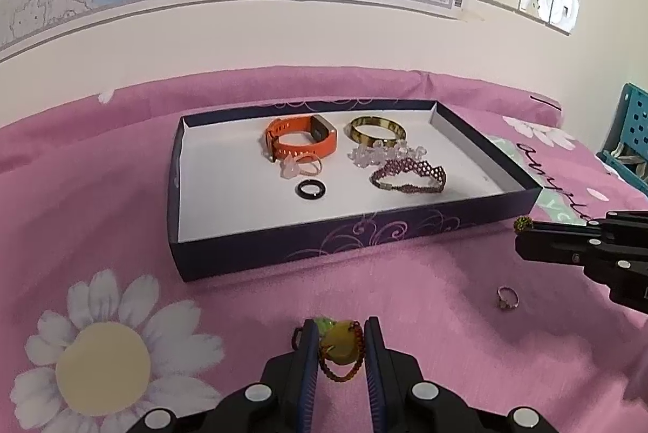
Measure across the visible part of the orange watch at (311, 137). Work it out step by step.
Physical size ≈ 6.2 cm
Opposite edges: (266, 142), (336, 135)
Size in the image = √((336 - 266)² + (142 - 135)²) = 70 px
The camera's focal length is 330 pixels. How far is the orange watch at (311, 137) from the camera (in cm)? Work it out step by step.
Depth = focal length · physical size / size in the image = 330 · 6.2 / 70 = 29.2 cm
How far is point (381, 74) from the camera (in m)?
0.409
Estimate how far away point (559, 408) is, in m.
0.144
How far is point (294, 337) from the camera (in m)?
0.166
